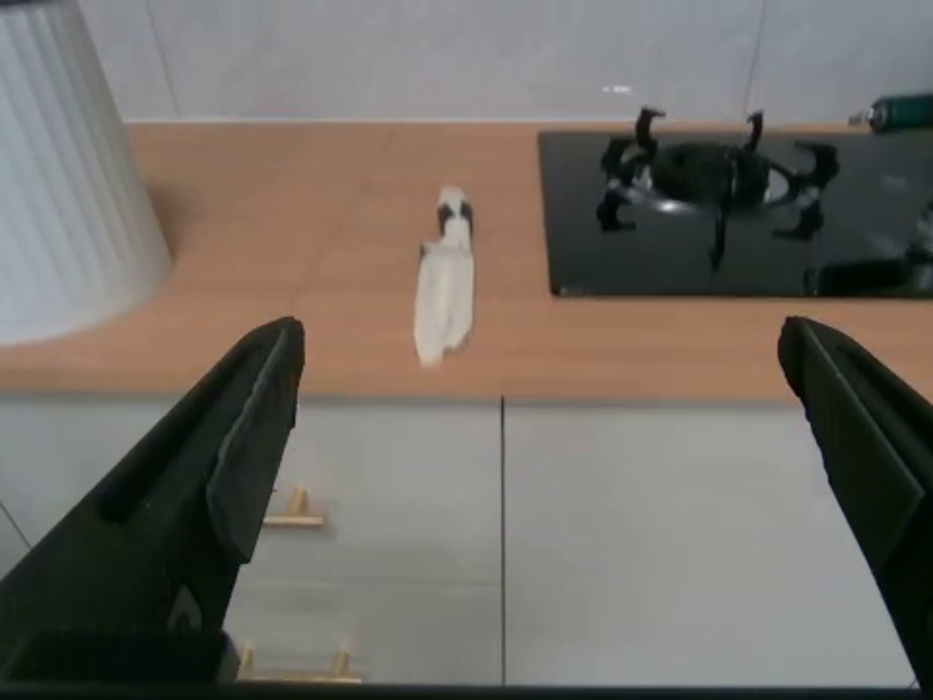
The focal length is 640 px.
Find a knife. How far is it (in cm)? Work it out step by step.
Location: (444, 282)
Edge pixels: (418, 277), (473, 277)
Span in pixels = 473 - 418 = 55 px
Actual span ≈ 4.0 cm
Depth = focal length × actual span / span in pixels = 640 × 4.0 / 55 = 46.5 cm
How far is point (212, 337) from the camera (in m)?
0.428
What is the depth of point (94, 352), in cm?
42.7
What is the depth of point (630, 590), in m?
0.587
